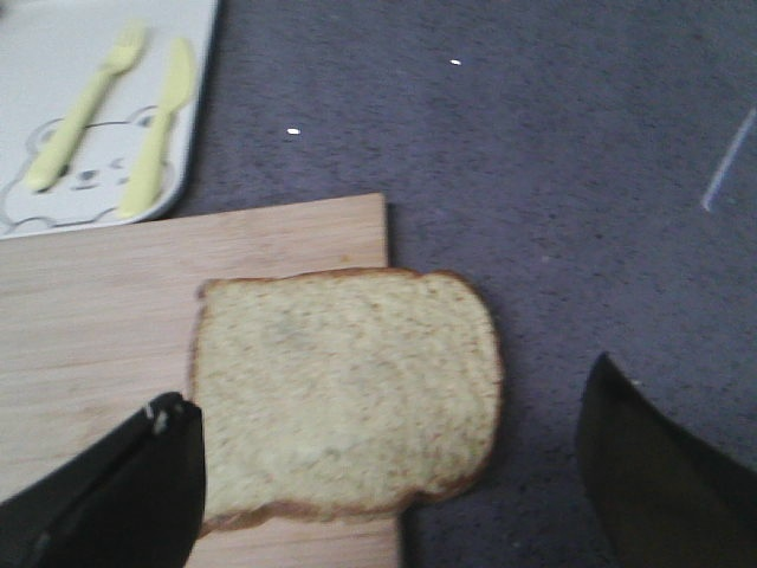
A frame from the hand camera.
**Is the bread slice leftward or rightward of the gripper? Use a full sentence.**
Aligning the TCP with the bread slice requires a shift to the left.

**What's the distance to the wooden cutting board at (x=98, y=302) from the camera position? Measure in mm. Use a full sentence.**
The distance from the camera to the wooden cutting board comes out to 319 millimetres.

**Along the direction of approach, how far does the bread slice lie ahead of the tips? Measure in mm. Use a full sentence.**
Along where the gripper points, the separation between its tips and the bread slice is 129 millimetres.

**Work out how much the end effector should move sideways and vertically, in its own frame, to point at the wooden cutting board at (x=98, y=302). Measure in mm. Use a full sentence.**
The sideways and vertical offset from the gripper's axis to the wooden cutting board at (x=98, y=302) is 155 millimetres to the left and 57 millimetres down.

